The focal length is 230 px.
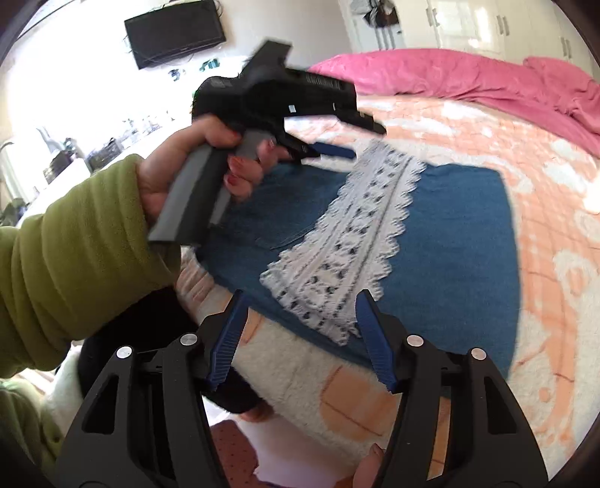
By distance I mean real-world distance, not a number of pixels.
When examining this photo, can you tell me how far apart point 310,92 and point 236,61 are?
5.532 ft

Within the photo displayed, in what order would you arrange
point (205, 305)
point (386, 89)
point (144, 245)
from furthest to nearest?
point (386, 89) > point (205, 305) > point (144, 245)

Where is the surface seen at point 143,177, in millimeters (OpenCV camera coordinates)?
(-127, -50, 152)

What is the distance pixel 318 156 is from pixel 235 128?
116mm

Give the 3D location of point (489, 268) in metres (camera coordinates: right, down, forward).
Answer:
(0.143, 0.022, 0.130)

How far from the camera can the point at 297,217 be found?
0.221 metres

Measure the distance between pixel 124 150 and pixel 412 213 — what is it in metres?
1.721

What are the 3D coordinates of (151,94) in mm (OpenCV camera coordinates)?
(-1067, -1039, 1165)

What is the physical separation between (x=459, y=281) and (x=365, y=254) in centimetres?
7.5

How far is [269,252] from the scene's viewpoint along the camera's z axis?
7.95 inches

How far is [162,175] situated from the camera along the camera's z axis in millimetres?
156

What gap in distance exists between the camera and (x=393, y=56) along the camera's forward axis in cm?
62.7

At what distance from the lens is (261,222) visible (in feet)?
0.751

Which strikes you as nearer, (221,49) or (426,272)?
(426,272)

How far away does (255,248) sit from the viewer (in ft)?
0.691

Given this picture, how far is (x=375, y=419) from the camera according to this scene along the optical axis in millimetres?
101

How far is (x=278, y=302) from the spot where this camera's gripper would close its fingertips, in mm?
44

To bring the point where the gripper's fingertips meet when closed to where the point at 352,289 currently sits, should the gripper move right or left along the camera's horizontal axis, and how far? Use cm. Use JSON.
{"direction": "right", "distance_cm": 3.3}

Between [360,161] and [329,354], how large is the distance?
197 millimetres

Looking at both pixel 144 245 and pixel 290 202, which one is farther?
pixel 290 202

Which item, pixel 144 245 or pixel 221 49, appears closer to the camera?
pixel 144 245

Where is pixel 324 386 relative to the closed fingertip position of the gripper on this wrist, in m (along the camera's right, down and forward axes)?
(0.015, 0.060, -0.001)

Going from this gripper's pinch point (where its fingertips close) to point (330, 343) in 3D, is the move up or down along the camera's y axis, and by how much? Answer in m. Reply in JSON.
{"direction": "down", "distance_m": 0.033}

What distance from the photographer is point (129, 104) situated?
1.080 meters

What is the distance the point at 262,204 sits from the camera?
0.249 m

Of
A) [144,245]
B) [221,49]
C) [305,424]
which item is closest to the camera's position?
[305,424]

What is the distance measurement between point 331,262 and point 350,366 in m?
0.074
